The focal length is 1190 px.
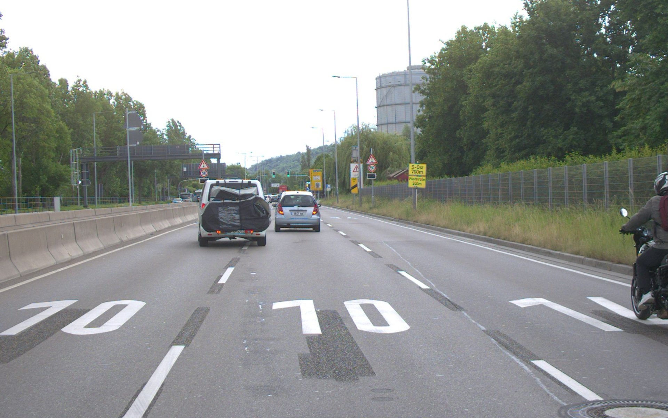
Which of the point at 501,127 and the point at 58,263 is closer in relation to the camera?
the point at 58,263

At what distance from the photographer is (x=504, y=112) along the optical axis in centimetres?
7479

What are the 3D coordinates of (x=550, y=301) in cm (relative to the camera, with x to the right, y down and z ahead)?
(303, 133, 1650)

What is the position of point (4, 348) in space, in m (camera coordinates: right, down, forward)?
(-3.19, 1.39, 11.62)

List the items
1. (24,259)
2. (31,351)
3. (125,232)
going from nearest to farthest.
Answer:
(31,351) < (24,259) < (125,232)

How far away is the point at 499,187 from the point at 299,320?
40975mm

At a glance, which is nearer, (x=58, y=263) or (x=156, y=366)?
(x=156, y=366)

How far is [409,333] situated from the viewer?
1285 cm

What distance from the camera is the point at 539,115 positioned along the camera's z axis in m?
66.4

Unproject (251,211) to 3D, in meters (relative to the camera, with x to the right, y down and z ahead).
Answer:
(-2.08, 0.17, 30.94)

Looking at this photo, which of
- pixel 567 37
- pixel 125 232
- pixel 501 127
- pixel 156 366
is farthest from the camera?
pixel 501 127

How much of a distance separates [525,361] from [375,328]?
9.51ft

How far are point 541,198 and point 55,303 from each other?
30.8 metres

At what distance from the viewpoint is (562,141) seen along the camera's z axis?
210ft

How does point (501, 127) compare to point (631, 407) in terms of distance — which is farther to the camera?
point (501, 127)

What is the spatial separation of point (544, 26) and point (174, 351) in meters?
58.5

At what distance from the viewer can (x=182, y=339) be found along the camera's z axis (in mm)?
12284

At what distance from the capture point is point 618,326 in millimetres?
13323

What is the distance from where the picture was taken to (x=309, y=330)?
42.6 ft

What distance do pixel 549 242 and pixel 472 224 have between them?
1220 centimetres

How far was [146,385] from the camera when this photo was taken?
9325 millimetres

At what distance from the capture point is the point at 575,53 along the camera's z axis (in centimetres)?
6645

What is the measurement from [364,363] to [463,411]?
2464 millimetres
